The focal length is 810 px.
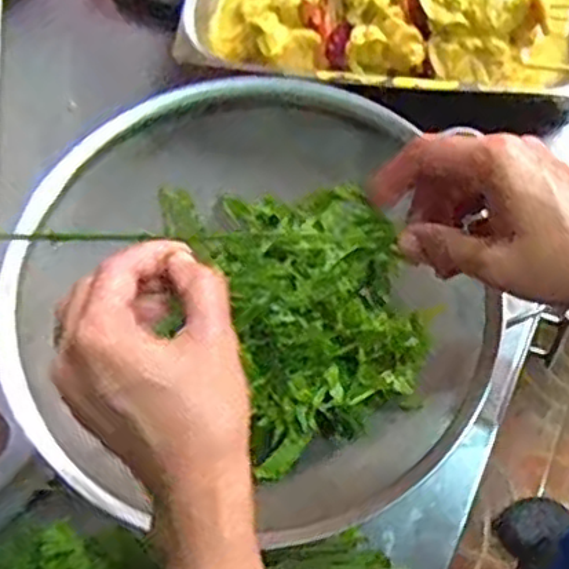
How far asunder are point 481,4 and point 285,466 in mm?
302

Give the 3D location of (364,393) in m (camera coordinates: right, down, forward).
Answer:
(0.048, 0.064, 0.469)

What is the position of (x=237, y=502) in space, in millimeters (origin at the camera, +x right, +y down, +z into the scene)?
(-18, 89, 326)

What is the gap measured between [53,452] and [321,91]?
0.252m

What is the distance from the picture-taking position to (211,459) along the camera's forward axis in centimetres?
32.7

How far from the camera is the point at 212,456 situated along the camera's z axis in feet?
1.076

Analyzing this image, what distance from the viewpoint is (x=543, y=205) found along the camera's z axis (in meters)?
0.324

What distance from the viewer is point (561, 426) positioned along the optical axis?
1.240 metres

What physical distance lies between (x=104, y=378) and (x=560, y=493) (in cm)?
106.9

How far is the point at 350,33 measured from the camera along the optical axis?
53.9cm

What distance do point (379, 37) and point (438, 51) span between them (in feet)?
0.124

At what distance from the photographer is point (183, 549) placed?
0.321 metres

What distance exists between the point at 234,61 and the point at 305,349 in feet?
0.696

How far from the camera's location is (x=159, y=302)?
385mm

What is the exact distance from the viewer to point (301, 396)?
460mm

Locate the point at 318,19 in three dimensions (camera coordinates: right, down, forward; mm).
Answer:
(26, -170, 556)

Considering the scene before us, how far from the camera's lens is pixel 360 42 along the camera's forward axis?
528mm
